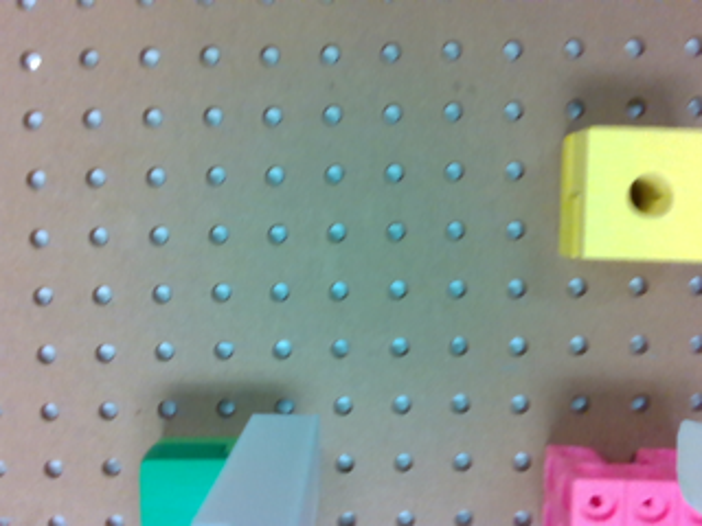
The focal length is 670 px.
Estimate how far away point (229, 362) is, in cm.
28.9
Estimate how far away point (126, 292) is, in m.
0.29
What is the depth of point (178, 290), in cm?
28.8
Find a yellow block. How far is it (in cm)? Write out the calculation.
Position in the image: (630, 180)
Edge pixels: (630, 128), (630, 259)
Size in pixels = 259 − 128 = 131 px
Real size ≈ 4.9 cm
Distance from the camera = focal length × real size ÷ size in pixels = 670 × 4.9 ÷ 131 = 25.1 cm
